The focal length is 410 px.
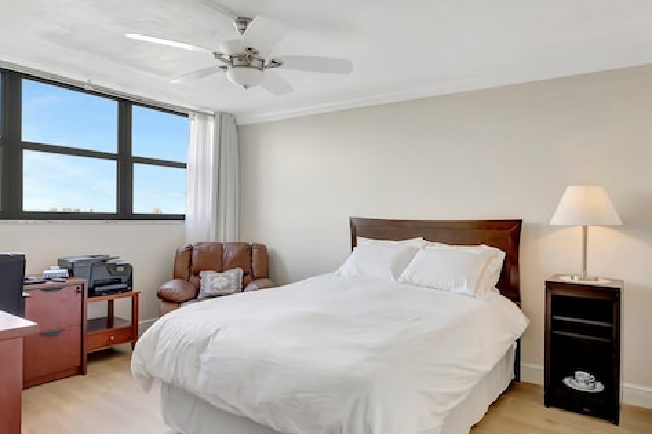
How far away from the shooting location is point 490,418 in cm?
263

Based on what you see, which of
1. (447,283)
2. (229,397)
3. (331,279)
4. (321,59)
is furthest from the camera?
(331,279)

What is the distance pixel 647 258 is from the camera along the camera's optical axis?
272 centimetres

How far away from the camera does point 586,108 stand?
296 centimetres

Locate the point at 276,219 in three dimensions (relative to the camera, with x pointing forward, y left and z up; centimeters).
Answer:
(490, 57, -4)

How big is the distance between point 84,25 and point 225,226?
8.69 ft

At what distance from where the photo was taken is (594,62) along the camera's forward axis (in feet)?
9.56

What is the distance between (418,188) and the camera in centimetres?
381

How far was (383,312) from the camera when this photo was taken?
96.5 inches

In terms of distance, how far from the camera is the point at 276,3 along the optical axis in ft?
7.85

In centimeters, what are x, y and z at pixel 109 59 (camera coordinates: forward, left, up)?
(339, 169, 124)

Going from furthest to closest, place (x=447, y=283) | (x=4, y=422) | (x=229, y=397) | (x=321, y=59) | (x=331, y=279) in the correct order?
(x=331, y=279), (x=447, y=283), (x=321, y=59), (x=229, y=397), (x=4, y=422)

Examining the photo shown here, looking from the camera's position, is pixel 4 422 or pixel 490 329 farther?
pixel 490 329

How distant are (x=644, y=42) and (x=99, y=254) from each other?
4814 millimetres

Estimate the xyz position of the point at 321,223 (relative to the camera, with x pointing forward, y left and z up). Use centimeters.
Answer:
(453, 3, -8)

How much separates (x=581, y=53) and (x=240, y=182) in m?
3.84

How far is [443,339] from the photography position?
2039 mm

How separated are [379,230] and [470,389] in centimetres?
205

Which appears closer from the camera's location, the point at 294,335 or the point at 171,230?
the point at 294,335

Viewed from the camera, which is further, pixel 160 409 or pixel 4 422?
pixel 160 409

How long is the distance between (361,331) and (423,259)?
127 centimetres

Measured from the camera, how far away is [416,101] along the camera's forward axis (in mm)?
3834

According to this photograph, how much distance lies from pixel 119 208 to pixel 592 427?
4.47 m
